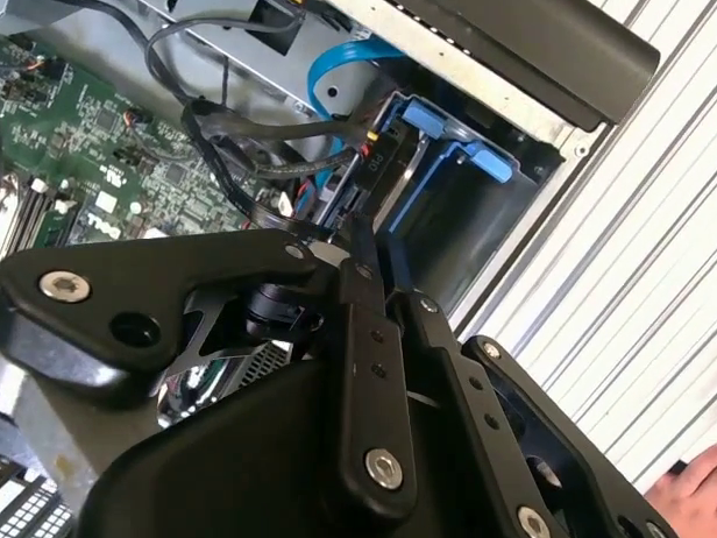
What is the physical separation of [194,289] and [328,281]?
1.51 inches

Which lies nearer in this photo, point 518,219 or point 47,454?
point 47,454

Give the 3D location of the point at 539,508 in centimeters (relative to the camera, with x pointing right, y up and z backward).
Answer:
(2.7, -3.6, -6.9)

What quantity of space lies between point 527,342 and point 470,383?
0.294 m

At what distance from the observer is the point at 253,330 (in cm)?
10.7

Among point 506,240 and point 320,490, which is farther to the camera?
point 506,240

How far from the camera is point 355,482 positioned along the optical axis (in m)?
0.061

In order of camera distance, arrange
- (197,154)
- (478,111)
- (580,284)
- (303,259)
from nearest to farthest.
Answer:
(303,259), (478,111), (197,154), (580,284)

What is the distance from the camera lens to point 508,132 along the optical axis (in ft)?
0.585

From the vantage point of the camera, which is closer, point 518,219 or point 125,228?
point 518,219

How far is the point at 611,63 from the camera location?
0.520 ft

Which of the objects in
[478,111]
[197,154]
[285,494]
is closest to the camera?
[285,494]

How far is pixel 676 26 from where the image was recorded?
296mm

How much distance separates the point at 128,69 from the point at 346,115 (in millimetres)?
191

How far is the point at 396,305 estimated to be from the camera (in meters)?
0.127

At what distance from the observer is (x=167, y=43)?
0.312m

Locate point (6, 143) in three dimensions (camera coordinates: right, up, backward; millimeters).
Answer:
(-256, 91, -327)

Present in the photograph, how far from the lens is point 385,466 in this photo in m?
0.066

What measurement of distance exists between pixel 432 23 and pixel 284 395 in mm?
136

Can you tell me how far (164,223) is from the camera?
0.337 m

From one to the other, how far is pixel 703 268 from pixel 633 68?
24.7cm

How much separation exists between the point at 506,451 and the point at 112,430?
63 mm

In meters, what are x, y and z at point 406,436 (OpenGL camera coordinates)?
(0.008, -0.027, -0.073)
